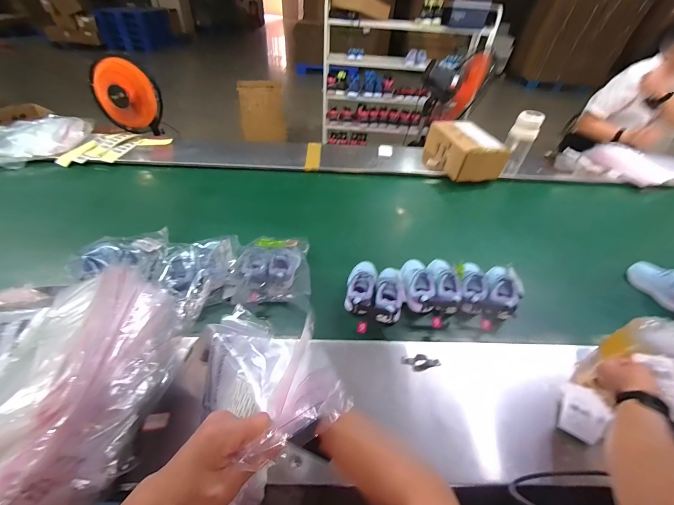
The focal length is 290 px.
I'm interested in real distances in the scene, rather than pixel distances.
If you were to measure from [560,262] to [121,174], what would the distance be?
1614 millimetres

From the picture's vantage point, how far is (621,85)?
1.295 meters

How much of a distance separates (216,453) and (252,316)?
247 millimetres

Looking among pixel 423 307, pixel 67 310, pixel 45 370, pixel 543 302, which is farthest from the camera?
pixel 543 302

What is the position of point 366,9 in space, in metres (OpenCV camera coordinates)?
(0.188, -1.557, 1.828)

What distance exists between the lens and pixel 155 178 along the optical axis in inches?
43.80

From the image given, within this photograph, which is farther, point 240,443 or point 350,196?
point 350,196

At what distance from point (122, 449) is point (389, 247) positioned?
1.091 meters

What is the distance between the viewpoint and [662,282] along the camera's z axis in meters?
0.743

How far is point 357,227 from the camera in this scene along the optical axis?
1280mm

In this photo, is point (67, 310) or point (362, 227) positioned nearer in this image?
point (67, 310)

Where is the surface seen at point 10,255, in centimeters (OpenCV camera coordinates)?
(-93.0, 0.9, 81.2)

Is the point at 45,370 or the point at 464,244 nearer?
the point at 45,370

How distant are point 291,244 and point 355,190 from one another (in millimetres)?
546

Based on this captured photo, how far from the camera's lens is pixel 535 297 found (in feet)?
3.352

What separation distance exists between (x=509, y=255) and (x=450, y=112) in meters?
0.947

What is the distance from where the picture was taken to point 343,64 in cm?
198.3

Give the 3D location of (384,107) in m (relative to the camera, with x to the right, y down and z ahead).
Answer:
(0.367, -1.122, 2.201)

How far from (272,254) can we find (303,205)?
516 millimetres

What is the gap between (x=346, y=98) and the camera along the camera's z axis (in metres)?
2.153

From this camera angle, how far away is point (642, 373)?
428 mm

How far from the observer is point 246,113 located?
2.360m

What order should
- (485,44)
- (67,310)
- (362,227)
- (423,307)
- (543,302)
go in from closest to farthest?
(67,310), (423,307), (543,302), (362,227), (485,44)
